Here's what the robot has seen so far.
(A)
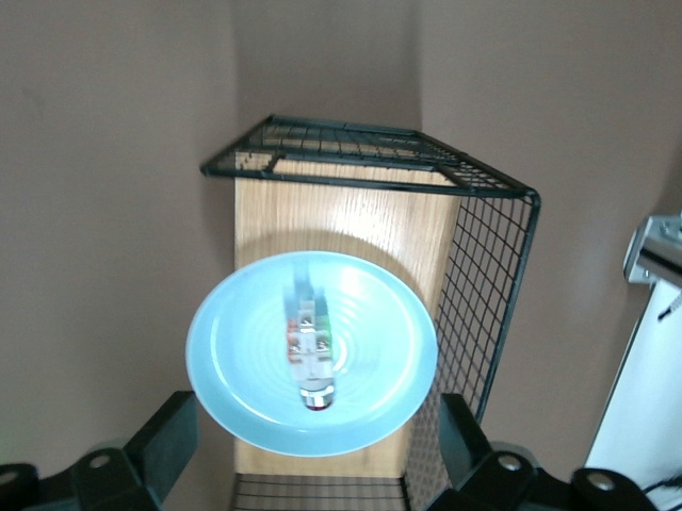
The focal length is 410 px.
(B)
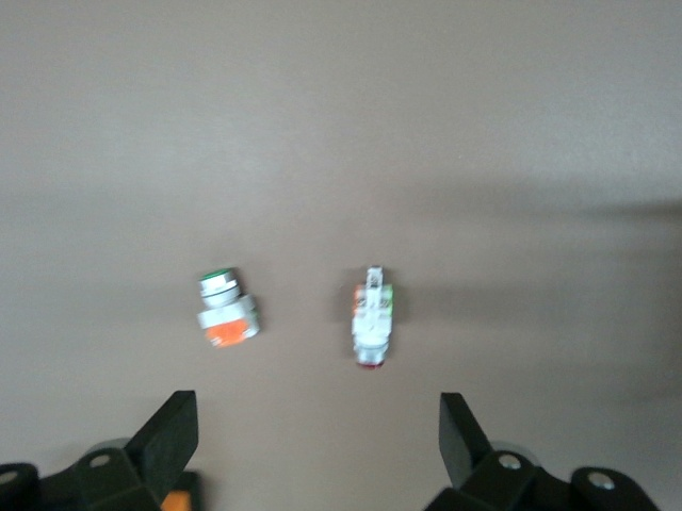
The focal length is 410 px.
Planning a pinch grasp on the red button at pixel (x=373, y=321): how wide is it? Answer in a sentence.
Side to side, the width of the red button at pixel (x=373, y=321) is about 31 millimetres.
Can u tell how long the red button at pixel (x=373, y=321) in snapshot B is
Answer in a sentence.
The real-world length of the red button at pixel (x=373, y=321) in snapshot B comes to approximately 83 millimetres.
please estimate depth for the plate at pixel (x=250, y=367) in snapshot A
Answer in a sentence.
The distance between the lens and the plate at pixel (x=250, y=367) in snapshot A is 326 millimetres.
